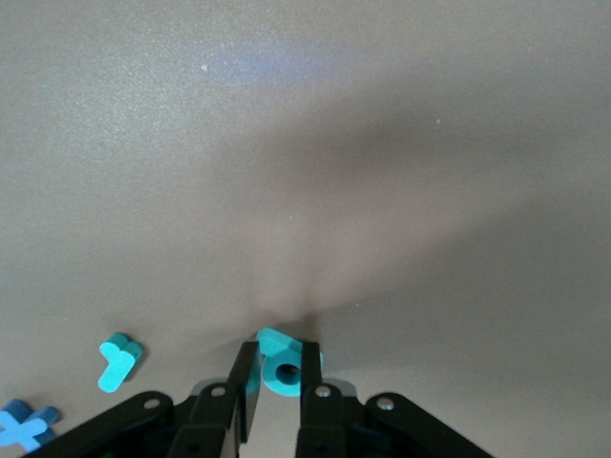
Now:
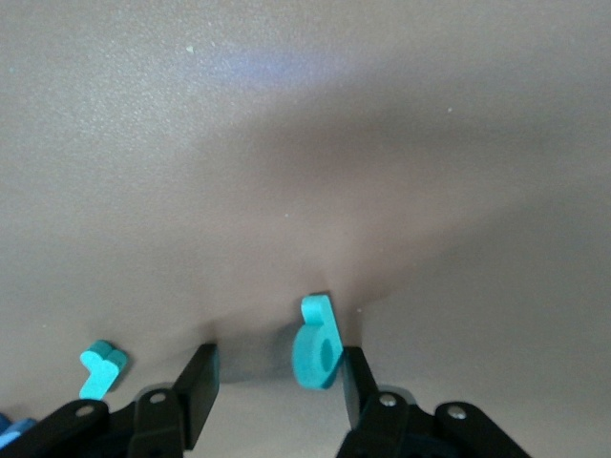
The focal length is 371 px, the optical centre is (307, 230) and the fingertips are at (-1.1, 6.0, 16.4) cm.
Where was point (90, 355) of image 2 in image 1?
[108, 346]
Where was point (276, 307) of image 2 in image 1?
[281, 301]
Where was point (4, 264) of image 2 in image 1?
[30, 262]
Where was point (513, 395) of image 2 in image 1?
[499, 384]
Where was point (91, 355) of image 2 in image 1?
[109, 346]
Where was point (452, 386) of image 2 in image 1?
[442, 376]
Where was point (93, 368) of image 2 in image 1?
[111, 359]
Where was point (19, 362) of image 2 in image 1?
[42, 353]
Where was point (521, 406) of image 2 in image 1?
[507, 394]
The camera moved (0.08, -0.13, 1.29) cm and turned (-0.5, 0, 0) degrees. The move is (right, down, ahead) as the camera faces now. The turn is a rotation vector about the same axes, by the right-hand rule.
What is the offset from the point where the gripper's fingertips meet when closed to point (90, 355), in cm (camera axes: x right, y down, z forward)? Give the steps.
Match in image 1: (108, 346)
Lens distortion: small
Corrected for the turn = (108, 346) rotated by (0.5, 0, 0) degrees = (109, 342)
Parallax in x = 109 - 90 = 19 px
Pixels from centre = 109 - 307 = -198 px
Depth = (focal length * move right - pixels from centre * move ahead) / parallax = (371 * 0.08 - (-198) * 1.29) / 19 = (29.68 - (-255.42)) / 19 = 285.1 / 19 = 15.0 cm
Right of the camera = (x - centre x) * depth / focal length = (90 - 307) * 15.0 / 371 = -8.8 cm
Down from the camera = (y - centre y) * depth / focal length = (355 - 230) * 15.0 / 371 = 5.1 cm
Offset = (right, down, depth) - fingertips = (-8.8, 5.1, 15.0) - (-1.1, 6.0, 16.4) = (-7.7, -0.9, -1.4) cm
Between the fingers? no
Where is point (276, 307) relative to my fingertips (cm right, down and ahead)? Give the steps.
Match in image 1: (281, 301)
Lens distortion: small
Corrected for the turn = (281, 301) rotated by (0.5, 0, 0) degrees = (281, 298)
Parallax in y = 298 - 307 = -9 px, too small to triangulate
Depth ~ 14.6 cm
Right of the camera = (x - centre x) * depth / focal length = (276 - 307) * 14.6 / 371 = -1.2 cm
Down from the camera = (y - centre y) * depth / focal length = (307 - 230) * 14.6 / 371 = 3.0 cm
Offset = (right, down, depth) - fingertips = (-1.2, 3.0, 14.6) - (-1.1, 6.0, 16.4) = (-0.1, -3.0, -1.8) cm
Between the fingers? no
